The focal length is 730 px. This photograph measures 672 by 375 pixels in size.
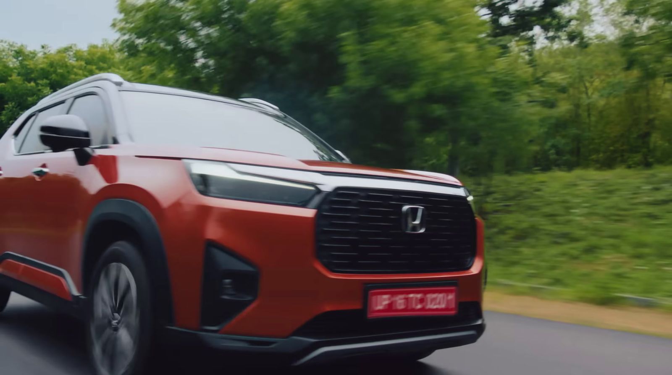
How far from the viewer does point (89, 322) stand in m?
3.62

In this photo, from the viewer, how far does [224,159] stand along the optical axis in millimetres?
3104

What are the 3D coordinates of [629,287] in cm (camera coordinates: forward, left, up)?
(776, -312, -106)

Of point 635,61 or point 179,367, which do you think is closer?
point 179,367

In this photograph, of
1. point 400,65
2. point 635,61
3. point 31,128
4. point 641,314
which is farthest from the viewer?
point 635,61

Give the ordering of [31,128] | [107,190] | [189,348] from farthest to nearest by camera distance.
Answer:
[31,128]
[107,190]
[189,348]

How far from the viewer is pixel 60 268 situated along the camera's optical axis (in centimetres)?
402

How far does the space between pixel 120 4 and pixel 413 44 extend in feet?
23.4

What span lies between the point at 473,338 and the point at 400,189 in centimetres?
87

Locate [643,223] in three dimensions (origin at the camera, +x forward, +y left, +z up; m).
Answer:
(10.60, -4.48, -0.52)

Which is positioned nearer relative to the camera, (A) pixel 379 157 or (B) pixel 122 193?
(B) pixel 122 193

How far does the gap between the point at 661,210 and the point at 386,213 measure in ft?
29.7

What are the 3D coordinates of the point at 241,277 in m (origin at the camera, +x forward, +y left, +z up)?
(2.94, 0.38, -0.36)

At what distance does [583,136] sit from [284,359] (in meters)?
25.4

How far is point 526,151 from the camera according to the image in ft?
36.9

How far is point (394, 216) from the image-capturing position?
3.33m

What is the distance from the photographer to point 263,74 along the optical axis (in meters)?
12.7

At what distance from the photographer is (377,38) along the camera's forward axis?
396 inches

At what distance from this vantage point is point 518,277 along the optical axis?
9023 mm

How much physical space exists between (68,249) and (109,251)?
2.07ft

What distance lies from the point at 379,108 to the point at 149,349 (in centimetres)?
790

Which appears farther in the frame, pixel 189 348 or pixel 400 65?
pixel 400 65

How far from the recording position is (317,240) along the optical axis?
3061 millimetres
